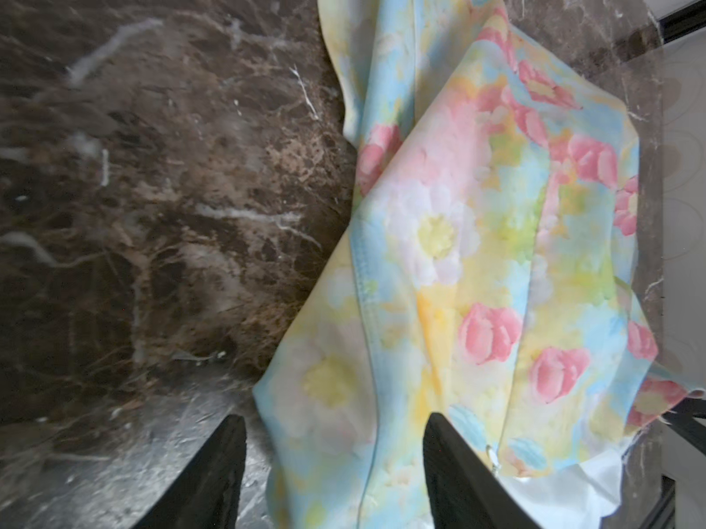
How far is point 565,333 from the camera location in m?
0.16

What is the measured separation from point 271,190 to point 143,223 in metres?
0.05

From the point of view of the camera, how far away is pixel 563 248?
0.518 ft

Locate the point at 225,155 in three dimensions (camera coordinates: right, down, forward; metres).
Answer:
(-0.056, -0.045, 0.126)

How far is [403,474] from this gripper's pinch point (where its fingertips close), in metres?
0.04

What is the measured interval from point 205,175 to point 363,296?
3.21 inches

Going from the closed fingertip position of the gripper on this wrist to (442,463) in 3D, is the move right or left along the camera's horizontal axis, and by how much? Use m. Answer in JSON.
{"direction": "right", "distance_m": 0.031}

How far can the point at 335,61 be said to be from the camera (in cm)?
15.5

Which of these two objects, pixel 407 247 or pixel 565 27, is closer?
pixel 407 247

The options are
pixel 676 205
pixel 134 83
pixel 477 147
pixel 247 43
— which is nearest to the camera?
pixel 134 83

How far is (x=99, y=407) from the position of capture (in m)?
0.10

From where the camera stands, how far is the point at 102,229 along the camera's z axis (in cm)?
10.1

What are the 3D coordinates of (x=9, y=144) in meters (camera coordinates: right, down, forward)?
(-0.111, -0.036, 0.088)

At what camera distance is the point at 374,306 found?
120 mm

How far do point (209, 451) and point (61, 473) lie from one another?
6.9cm

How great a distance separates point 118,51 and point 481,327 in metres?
0.18

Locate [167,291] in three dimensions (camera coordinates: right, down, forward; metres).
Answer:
(-0.074, 0.010, 0.113)

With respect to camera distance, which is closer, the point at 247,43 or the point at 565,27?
the point at 247,43

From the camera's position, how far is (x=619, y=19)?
40.1 cm

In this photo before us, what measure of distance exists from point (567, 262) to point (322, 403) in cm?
13.7

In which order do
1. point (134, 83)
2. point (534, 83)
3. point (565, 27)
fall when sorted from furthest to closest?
point (565, 27), point (534, 83), point (134, 83)

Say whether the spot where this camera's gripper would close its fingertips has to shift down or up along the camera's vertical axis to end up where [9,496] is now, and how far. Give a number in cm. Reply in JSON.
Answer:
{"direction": "down", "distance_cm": 1.9}

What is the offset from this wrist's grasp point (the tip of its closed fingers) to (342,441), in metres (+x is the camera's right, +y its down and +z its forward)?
(0.003, 0.009, 0.013)

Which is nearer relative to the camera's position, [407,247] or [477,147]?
[407,247]

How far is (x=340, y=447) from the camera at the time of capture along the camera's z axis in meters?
0.11

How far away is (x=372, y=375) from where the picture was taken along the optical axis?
112 millimetres

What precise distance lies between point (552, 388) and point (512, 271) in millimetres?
63
